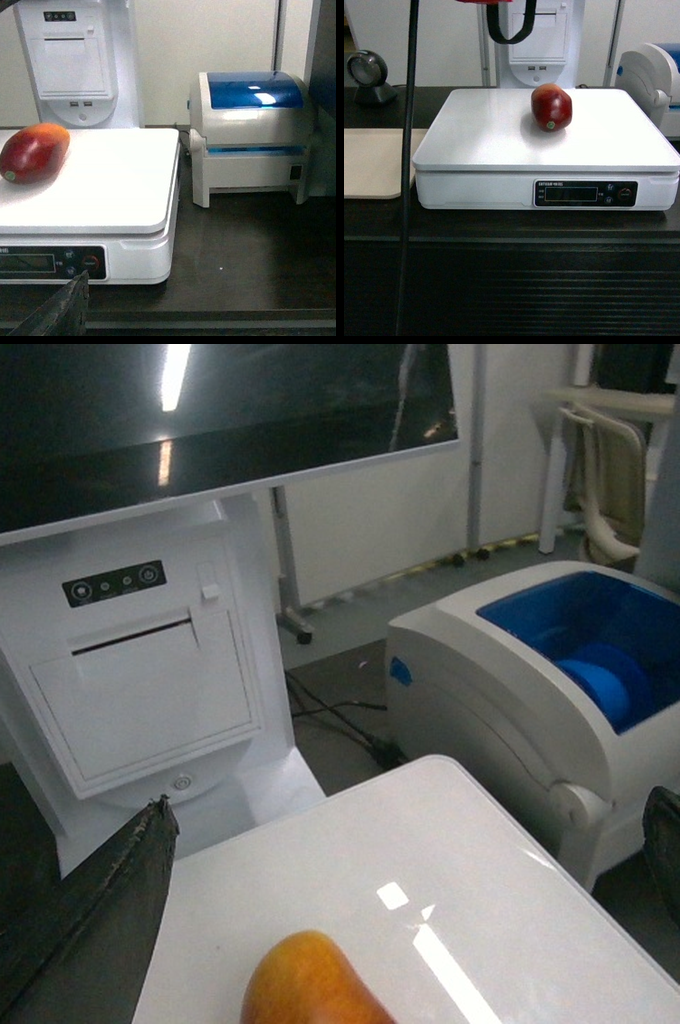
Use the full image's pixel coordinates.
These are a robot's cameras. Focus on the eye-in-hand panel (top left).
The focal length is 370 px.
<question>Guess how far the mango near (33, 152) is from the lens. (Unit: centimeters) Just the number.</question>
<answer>39.7</answer>
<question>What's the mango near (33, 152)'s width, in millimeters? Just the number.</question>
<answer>71</answer>
